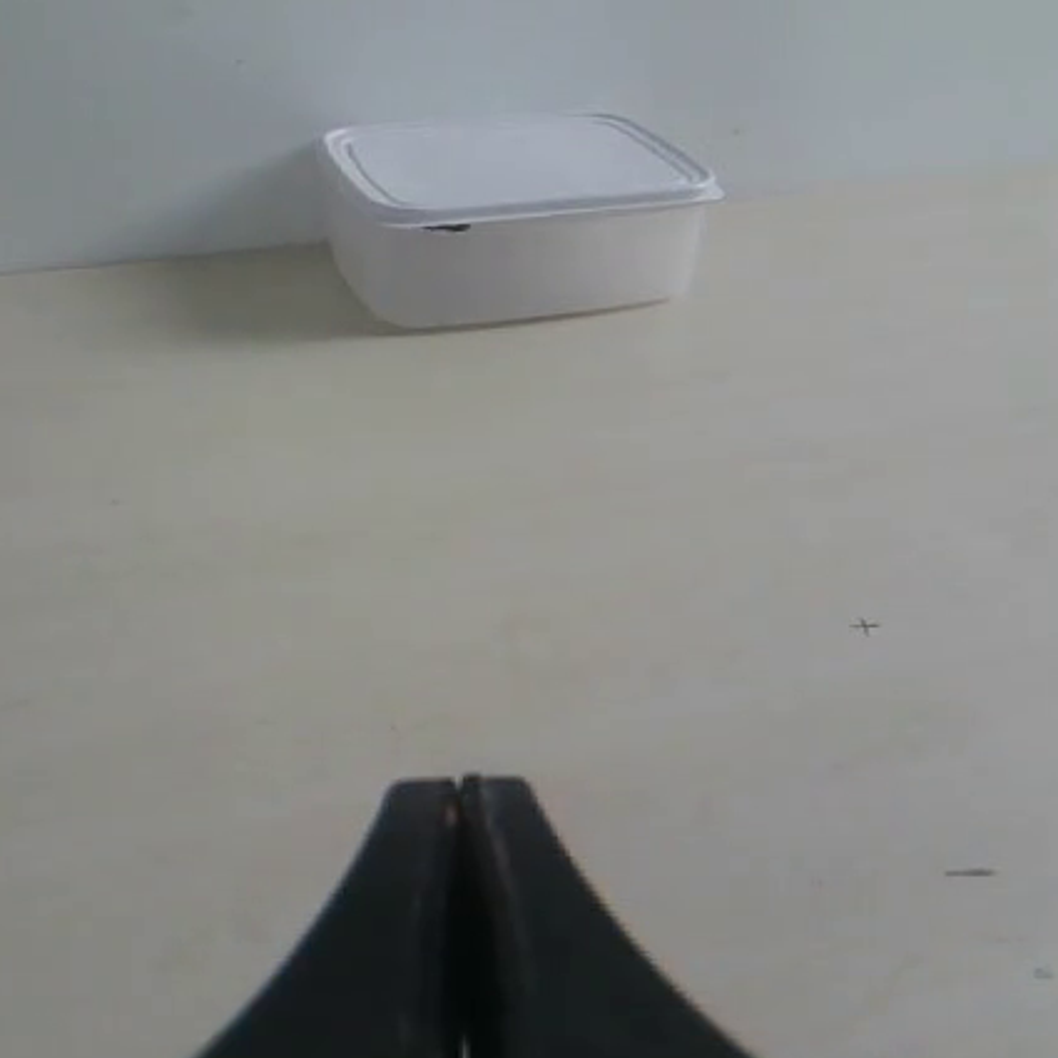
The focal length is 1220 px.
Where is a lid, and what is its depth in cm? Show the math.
Location: (464, 173)
Opposite edges: (341, 178), (689, 158)
Size in pixels = sqrt((689 - 341)^2 + (178 - 158)^2) = 349 px
True size: about 18.2 cm
Distance from the camera = focal length * true size / size in pixels = 1220 * 18.2 / 349 = 63.6 cm
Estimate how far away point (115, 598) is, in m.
0.419
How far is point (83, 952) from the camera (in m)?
0.304
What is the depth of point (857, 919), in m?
0.323
